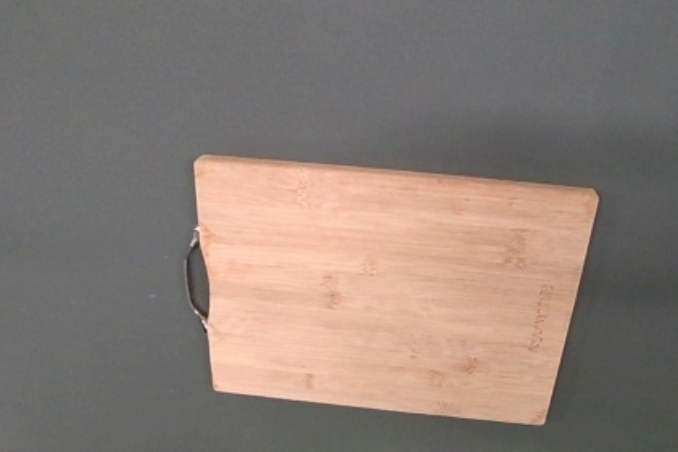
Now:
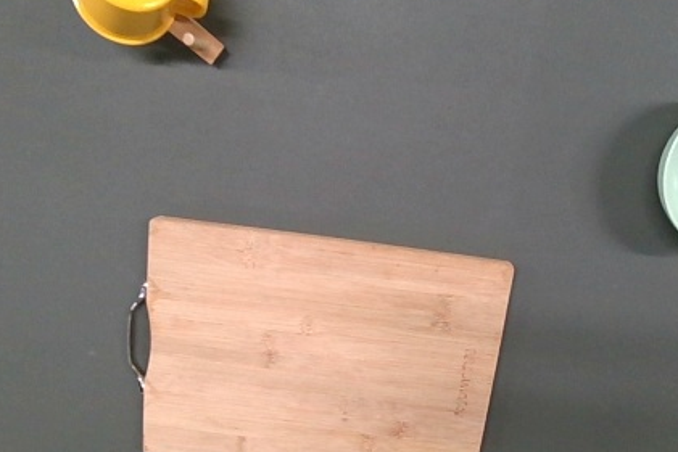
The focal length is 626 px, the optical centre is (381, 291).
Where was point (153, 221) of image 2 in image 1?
[198, 162]
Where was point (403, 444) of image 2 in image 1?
[474, 379]
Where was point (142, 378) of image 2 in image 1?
[205, 320]
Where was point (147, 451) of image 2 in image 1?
[217, 388]
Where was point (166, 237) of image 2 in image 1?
[213, 179]
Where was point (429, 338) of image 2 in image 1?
[501, 275]
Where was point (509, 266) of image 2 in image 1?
[593, 195]
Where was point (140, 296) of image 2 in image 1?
[194, 241]
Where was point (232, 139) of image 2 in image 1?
[275, 64]
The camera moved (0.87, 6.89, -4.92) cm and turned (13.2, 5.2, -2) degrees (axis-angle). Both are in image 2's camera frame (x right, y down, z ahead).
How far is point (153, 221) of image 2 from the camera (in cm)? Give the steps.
Match in image 1: (198, 162)
Lens distortion: small
Corrected for the turn = (198, 162) rotated by (-13.2, -5.2, 2) degrees = (141, 299)
Disparity in y = 299 - 221 = 78 px
Pixels from centre = 299 - 291 = 8 px
Depth = (focal length · move down - pixels from centre · move ahead) / disparity = (626 · 6.89 - 8 · (-4.92)) / 78 = (4313.14 - (-39.36)) / 78 = 4352.5 / 78 = 55.8 cm
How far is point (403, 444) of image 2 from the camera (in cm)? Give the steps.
Match in image 1: (474, 379)
Lens distortion: small
Corrected for the turn = (474, 379) rotated by (-13.2, -5.2, 2) degrees = (414, 535)
Disparity in y = 535 - 444 = 91 px
Pixels from centre = 535 - 291 = 244 px
Depth = (focal length · move down - pixels from centre · move ahead) / disparity = (626 · 6.89 - 244 · (-4.92)) / 91 = (4313.14 - (-1200.48)) / 91 = 5513.62 / 91 = 60.6 cm
